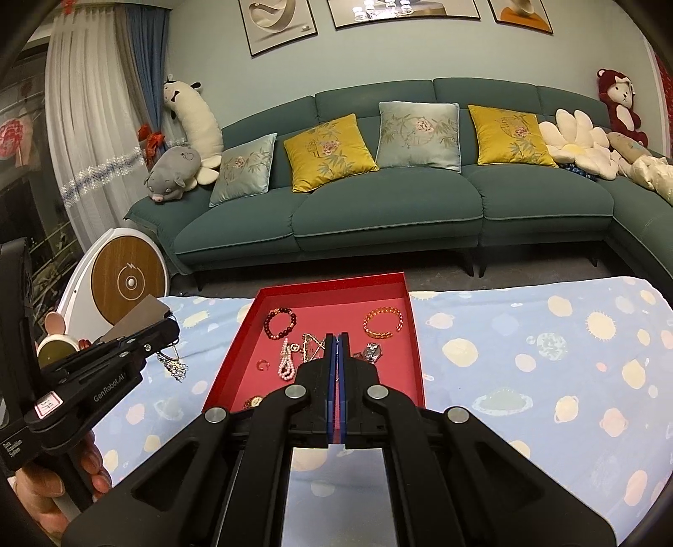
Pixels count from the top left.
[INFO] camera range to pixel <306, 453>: 22 centimetres
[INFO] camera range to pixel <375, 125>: 122 centimetres
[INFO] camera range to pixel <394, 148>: 111 centimetres
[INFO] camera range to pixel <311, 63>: 122 centimetres
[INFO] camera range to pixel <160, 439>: 24 centimetres
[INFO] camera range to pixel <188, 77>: 134 centimetres
